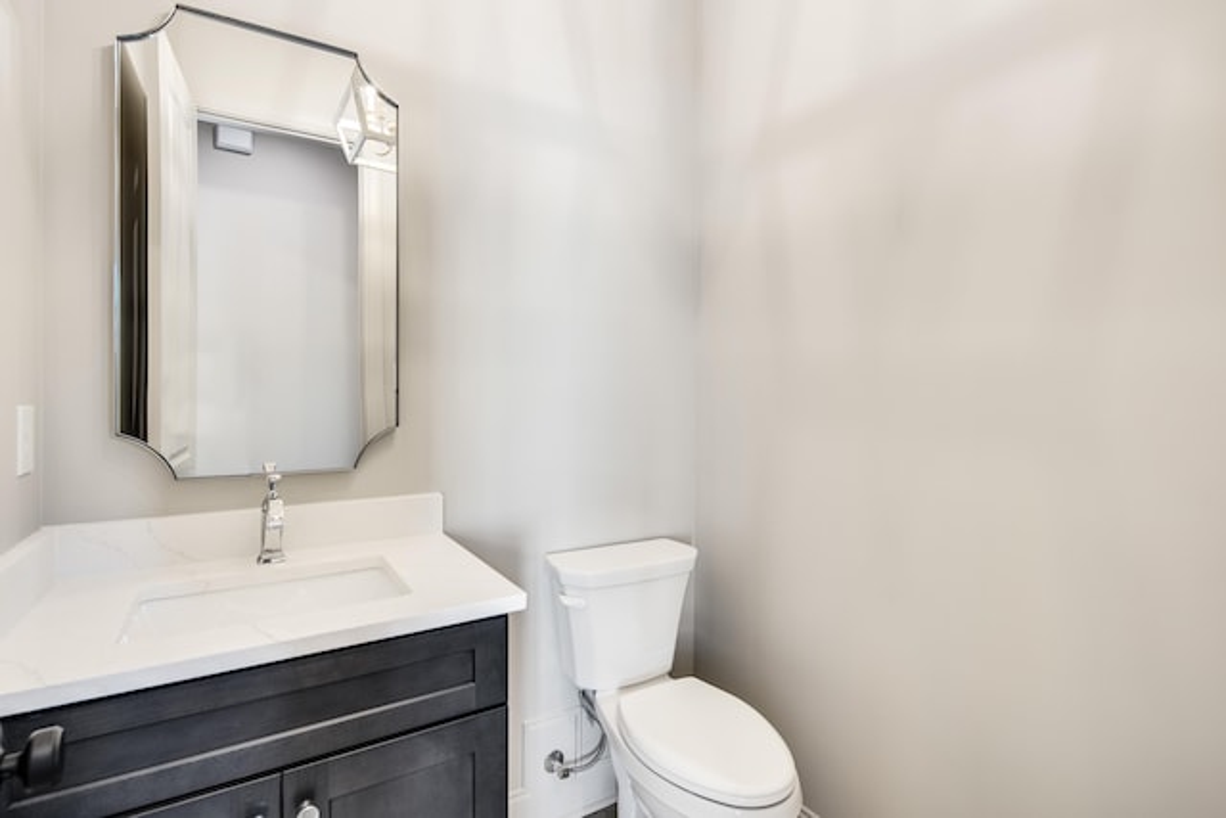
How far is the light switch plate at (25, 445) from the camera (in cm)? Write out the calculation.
Edge pixels: (26, 404), (25, 476)
Actual span ≈ 13.3 cm
Span in the image = sqrt((26 - 25)^2 + (476 - 404)^2) = 72 px
Focal length ≈ 590 px
Distance = focal length * actual span / span in the image = 590 * 13.3 / 72 = 109.0 cm
